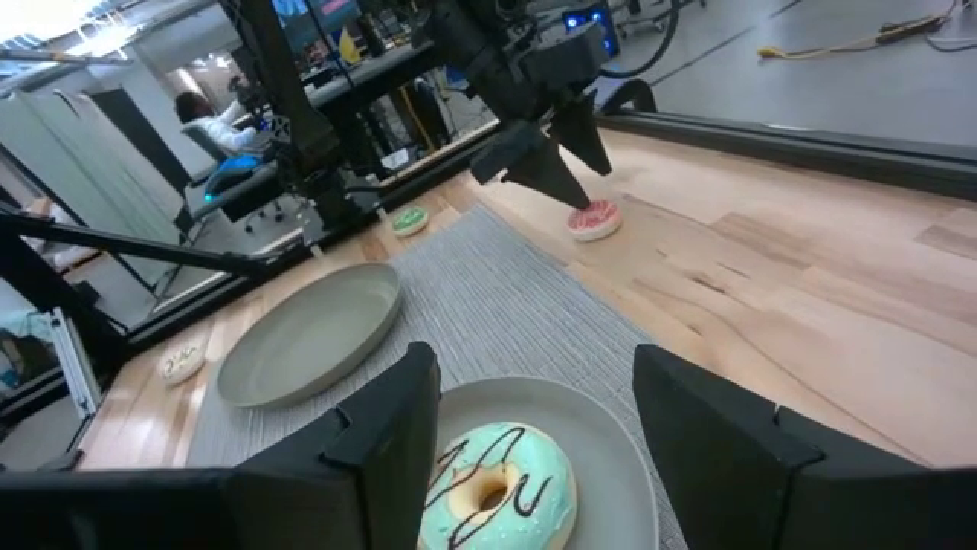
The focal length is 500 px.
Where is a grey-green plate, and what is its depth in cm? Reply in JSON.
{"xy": [316, 335], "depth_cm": 49.2}
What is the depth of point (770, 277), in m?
0.321
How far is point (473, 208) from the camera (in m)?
0.613
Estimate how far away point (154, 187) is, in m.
4.521
